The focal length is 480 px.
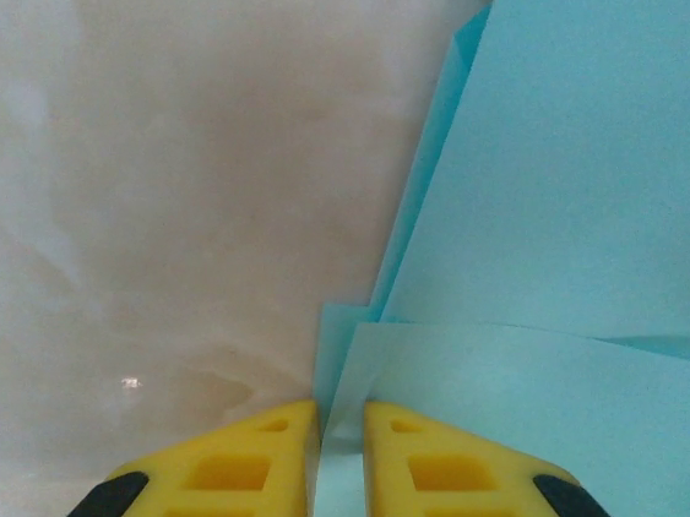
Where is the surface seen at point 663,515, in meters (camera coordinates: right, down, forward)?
(0.073, 0.059, 0.112)

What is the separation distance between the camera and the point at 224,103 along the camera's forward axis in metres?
0.07

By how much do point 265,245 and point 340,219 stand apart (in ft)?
0.04

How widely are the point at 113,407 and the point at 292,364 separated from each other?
0.03m

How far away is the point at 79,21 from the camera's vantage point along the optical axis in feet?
0.22

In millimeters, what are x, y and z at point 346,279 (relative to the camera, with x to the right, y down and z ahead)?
(0, 4, 86)

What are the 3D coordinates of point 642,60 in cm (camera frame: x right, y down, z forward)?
(5.0, -3.3, 8.0)

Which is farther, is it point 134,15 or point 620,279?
point 620,279

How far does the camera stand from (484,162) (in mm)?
82

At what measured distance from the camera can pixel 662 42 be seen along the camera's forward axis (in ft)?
0.26

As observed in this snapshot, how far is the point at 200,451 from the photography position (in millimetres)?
71

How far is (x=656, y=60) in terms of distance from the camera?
0.264 feet

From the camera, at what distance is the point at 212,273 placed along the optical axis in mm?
82

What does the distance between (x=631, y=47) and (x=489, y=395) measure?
0.07 m

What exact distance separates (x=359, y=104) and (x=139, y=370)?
0.06 m

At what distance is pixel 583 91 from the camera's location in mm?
80

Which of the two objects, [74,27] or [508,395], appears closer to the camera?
[74,27]

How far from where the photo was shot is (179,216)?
0.08 meters

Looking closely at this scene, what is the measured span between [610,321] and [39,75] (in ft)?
0.35

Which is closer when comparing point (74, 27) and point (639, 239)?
point (74, 27)
